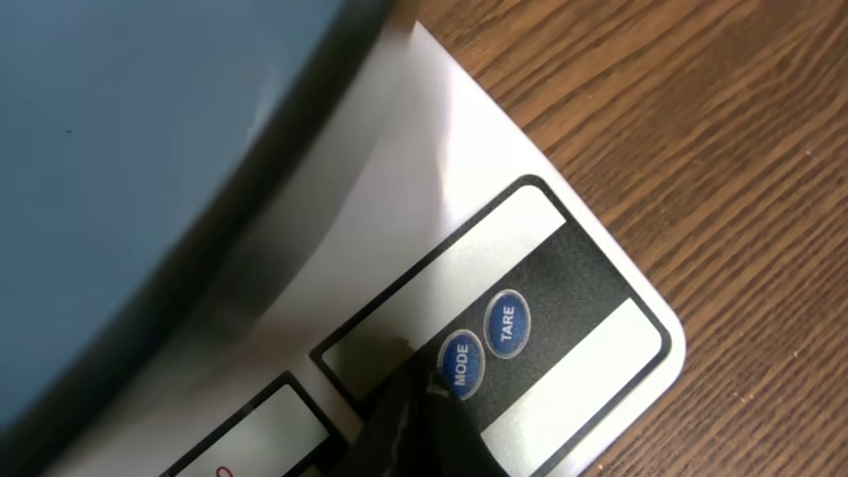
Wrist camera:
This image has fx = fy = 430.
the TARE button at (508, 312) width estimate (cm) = 1
